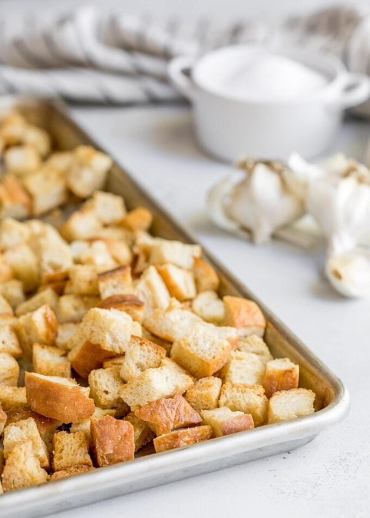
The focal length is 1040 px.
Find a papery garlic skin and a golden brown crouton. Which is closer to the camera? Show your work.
Papery garlic skin: pixel (263, 202), depth ≈ 58.4 cm
Golden brown crouton: pixel (58, 398), depth ≈ 43.9 cm
Compare the depths: 43.9 < 58.4
Closer: golden brown crouton
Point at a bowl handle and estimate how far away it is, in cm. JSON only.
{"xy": [181, 75], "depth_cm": 69.8}
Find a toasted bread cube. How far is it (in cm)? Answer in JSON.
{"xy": [155, 384], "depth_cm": 44.2}
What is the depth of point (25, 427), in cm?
43.7
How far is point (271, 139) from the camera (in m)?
0.68
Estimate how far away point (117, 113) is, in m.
0.80
